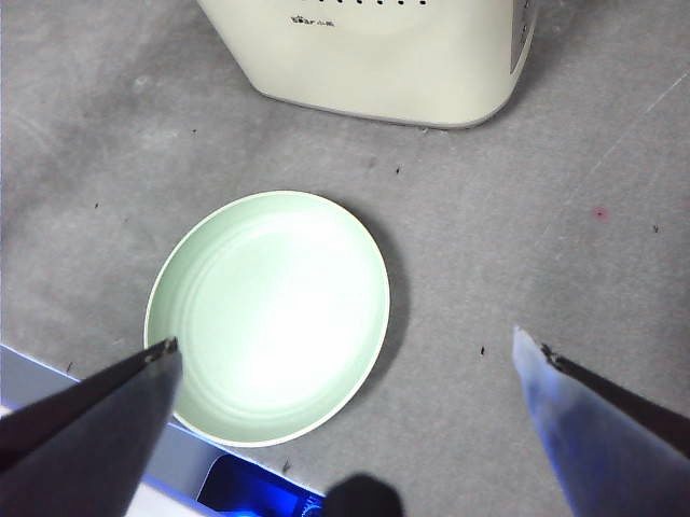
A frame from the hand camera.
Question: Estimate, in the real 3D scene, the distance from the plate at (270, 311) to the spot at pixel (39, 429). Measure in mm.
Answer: 308 millimetres

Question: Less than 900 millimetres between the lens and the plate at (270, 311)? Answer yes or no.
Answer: yes

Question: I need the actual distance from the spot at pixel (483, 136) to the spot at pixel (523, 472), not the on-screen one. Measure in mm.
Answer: 255 millimetres

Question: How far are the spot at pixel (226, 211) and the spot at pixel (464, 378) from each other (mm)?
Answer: 229 millimetres

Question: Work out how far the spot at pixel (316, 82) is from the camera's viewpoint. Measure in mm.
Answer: 398 millimetres

